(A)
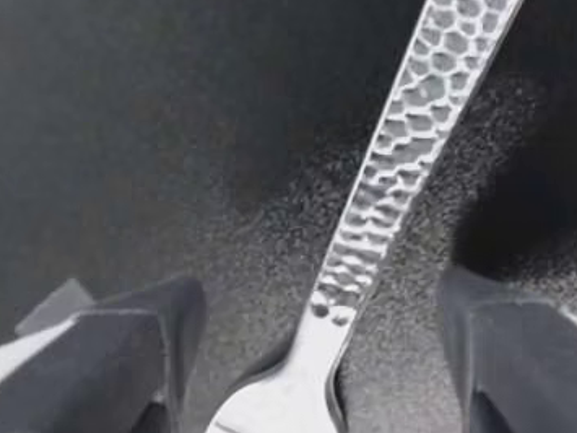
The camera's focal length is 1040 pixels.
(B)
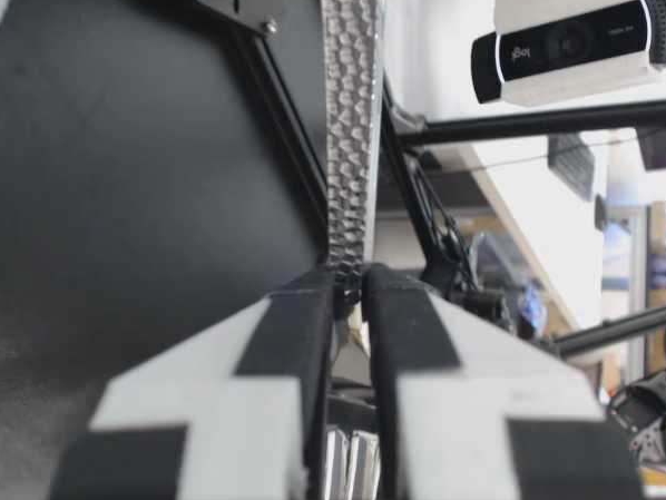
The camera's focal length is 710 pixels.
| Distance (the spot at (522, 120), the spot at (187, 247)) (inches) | 17 |
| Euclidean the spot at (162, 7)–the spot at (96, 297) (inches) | 7 |
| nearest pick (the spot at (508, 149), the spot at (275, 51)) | spot at (275, 51) |
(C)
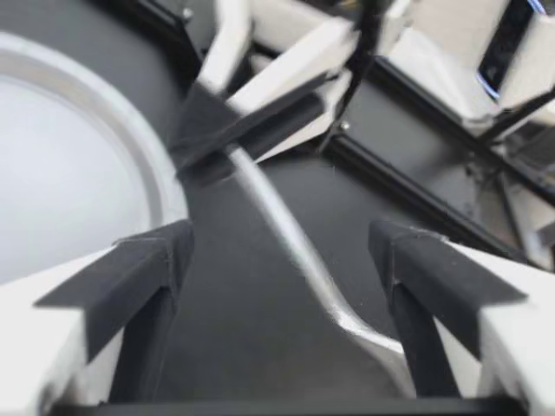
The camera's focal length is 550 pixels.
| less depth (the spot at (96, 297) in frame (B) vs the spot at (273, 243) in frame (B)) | spot at (96, 297) in frame (B) |
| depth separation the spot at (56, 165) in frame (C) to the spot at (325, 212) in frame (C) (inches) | 5 |
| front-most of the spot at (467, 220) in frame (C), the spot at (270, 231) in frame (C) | spot at (270, 231) in frame (C) |
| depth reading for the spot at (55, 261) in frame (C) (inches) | 14 |
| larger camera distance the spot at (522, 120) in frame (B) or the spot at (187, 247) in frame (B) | spot at (522, 120) in frame (B) |
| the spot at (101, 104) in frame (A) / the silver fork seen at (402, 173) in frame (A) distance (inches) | 2 |
